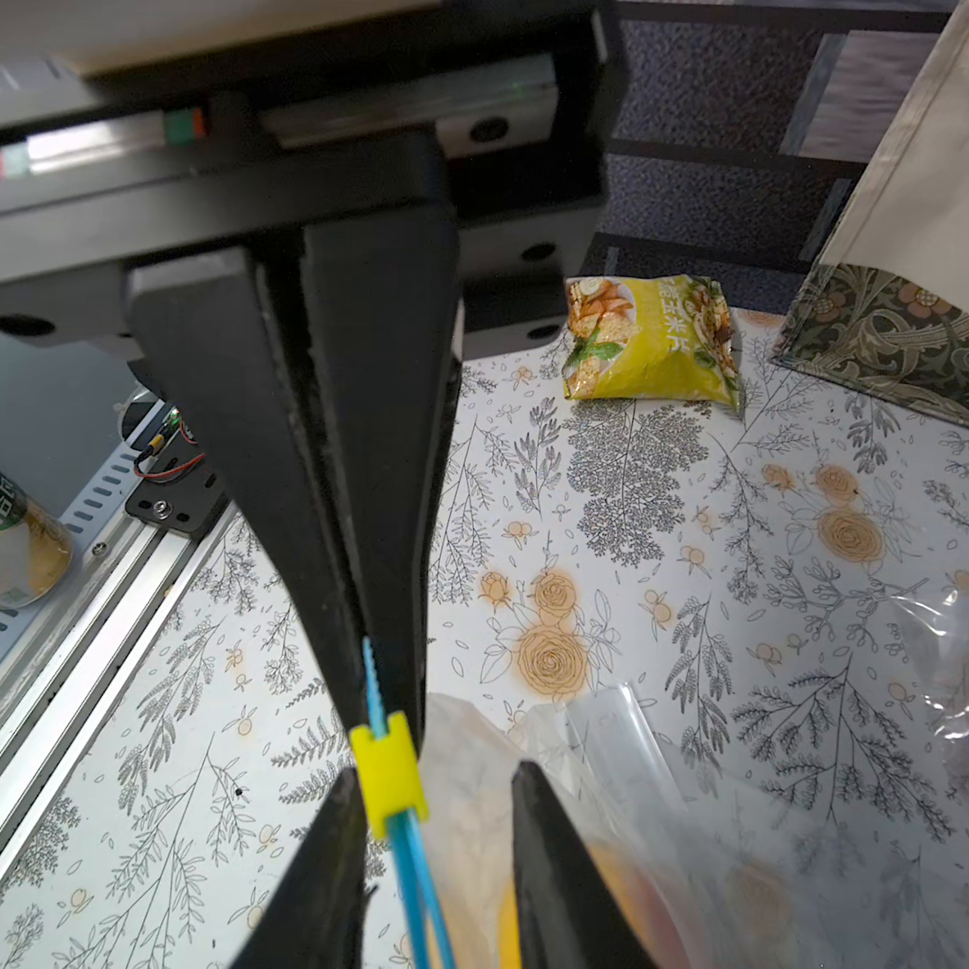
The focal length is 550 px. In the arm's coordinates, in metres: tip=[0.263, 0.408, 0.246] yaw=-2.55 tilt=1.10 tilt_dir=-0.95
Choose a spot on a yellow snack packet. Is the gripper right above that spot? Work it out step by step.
Yellow snack packet: pixel (651, 328)
Where the gripper would land: (435, 795)
Offset right in the picture ≈ 0.154 m
Offset up in the picture ≈ 0.323 m
Picture right, in the arm's axes = (cos(yaw), sin(yaw)) = (cos(-2.55), sin(-2.55)) = (-0.830, -0.558)
Picture up, in the arm's axes = (-sin(yaw), cos(yaw)) = (0.558, -0.830)
Move = offset right × picture right + offset up × picture up = 0.154 × (-0.830, -0.558) + 0.323 × (0.558, -0.830) = (0.052, -0.354) m
Target = tip + move = (0.263, 0.408) + (0.052, -0.354) = (0.315, 0.054) m
Distance to move = √(0.052² + (-0.354)²) = 0.358 m
Lined up (within 0.02 m)? 0.358 ≥ 0.02, so no
